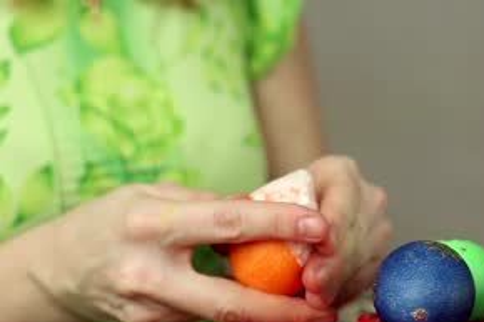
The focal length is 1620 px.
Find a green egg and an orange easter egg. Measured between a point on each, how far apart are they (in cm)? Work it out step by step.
Green egg: at (479, 276), depth ≈ 69.2 cm
Orange easter egg: at (267, 267), depth ≈ 70.1 cm
Difference across the image ≈ 9.1 cm
Depth difference = 70.1 - 69.2 = 0.9 cm
Distance = sqrt(difference across the image^2 + depth difference^2) = sqrt(9.1^2 + 0.9^2) = 9.1 cm
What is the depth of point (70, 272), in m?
0.755
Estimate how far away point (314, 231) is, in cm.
69.4
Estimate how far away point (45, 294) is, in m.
0.776
